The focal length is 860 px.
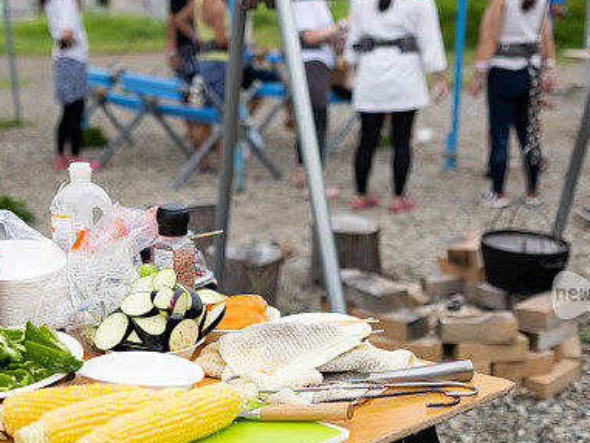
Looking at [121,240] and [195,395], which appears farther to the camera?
[121,240]

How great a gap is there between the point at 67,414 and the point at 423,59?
4.87 m

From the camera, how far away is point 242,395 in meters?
1.43

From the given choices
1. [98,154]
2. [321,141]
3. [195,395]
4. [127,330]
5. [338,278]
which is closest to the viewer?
[195,395]

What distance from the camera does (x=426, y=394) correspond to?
5.05 feet

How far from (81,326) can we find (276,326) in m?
0.43

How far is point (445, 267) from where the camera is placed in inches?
172

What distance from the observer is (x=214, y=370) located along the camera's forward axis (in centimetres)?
160

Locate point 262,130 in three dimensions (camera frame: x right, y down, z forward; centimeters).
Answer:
(-37, -100, 969)

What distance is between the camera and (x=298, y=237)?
583 cm

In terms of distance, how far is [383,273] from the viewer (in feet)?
16.5

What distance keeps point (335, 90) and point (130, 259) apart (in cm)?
629

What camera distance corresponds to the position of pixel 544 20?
5.65m

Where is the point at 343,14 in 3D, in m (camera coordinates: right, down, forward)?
(0.51, -2.20, 9.46)

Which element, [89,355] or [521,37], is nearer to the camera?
[89,355]

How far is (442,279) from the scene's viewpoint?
4180 mm

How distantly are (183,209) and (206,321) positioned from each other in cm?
30

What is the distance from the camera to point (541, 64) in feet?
20.0

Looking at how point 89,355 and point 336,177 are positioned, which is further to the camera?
point 336,177

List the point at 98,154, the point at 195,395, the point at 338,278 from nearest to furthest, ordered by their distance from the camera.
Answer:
the point at 195,395 → the point at 338,278 → the point at 98,154

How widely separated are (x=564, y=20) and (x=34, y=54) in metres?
13.1

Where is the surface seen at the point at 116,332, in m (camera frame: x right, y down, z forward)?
(-0.35, 0.22, 1.67)

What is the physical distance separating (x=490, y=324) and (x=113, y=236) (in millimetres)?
2092
